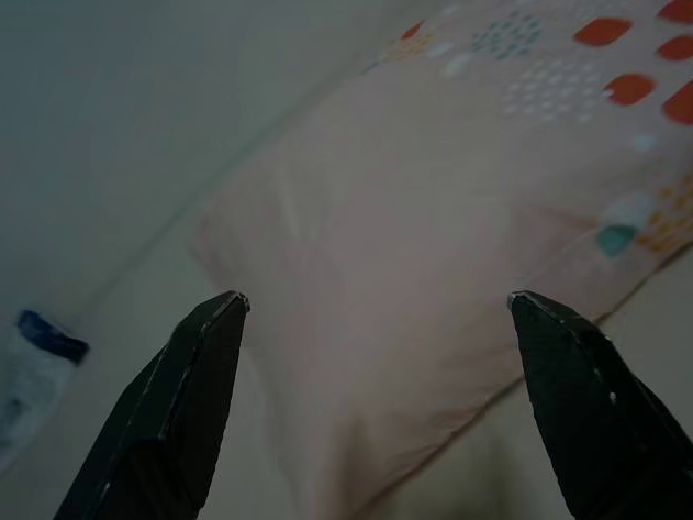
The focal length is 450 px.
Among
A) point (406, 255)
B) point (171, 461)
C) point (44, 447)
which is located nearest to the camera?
point (171, 461)

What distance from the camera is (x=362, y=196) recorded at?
33.3cm

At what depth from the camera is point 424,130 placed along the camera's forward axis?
13.26 inches

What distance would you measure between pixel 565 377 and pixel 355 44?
34.14 inches

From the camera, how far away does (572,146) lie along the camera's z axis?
0.27 meters

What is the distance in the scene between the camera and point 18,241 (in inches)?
31.54

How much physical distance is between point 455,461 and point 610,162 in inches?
8.80

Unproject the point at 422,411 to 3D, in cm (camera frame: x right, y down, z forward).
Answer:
(4.5, 9.1, 26.9)

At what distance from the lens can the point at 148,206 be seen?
0.85 m

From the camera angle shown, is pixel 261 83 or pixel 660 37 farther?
pixel 261 83

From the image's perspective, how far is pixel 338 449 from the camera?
0.879ft

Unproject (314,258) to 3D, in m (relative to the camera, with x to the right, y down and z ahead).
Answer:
(-0.023, -0.001, 0.329)

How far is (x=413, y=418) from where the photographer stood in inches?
10.57

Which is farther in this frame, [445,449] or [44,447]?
[44,447]

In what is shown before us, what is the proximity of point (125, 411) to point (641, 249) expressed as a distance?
0.983 ft

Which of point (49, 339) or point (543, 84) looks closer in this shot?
point (543, 84)

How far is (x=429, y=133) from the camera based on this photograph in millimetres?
332

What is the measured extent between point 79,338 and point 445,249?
2.817 feet

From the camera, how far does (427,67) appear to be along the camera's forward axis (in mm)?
386

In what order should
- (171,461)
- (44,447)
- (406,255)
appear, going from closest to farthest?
(171,461)
(406,255)
(44,447)

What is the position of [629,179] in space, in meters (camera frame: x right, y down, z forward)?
(0.166, -0.047, 0.260)

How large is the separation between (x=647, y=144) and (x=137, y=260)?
0.87 metres

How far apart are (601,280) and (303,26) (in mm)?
716
